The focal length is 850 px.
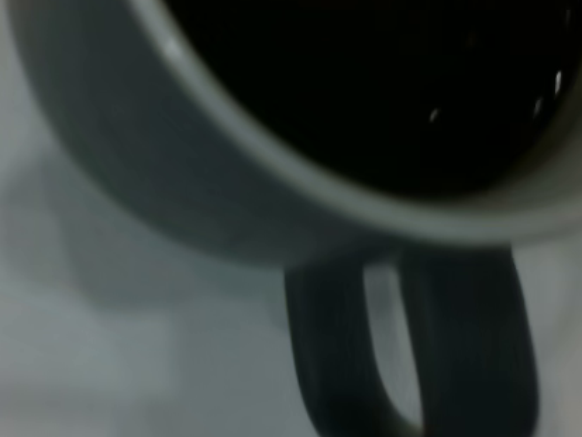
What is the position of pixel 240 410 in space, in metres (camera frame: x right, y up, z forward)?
(-0.011, -0.044, 0.193)

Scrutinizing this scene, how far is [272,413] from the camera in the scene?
0.642 feet

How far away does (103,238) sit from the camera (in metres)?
0.18

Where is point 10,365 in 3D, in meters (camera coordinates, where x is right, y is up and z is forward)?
(-0.059, -0.031, 0.177)

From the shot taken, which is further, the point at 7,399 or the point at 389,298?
the point at 389,298

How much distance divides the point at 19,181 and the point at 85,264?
0.02m

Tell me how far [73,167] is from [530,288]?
11.4 centimetres

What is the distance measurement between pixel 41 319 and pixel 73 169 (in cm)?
3.3

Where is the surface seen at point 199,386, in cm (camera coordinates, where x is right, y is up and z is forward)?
(-2.0, -3.8, 19.0)

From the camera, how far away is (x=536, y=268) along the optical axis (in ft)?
0.71

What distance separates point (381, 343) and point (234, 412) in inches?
1.47

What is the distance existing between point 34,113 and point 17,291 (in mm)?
37

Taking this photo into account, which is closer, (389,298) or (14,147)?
(14,147)

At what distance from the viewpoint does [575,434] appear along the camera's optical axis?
0.22 meters

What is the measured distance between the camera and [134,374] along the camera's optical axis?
185 millimetres

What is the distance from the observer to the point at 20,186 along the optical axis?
0.18 metres

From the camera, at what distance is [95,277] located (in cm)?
18.2

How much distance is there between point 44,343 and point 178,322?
29mm

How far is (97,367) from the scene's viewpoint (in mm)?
183

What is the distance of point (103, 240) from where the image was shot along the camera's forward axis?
182 mm
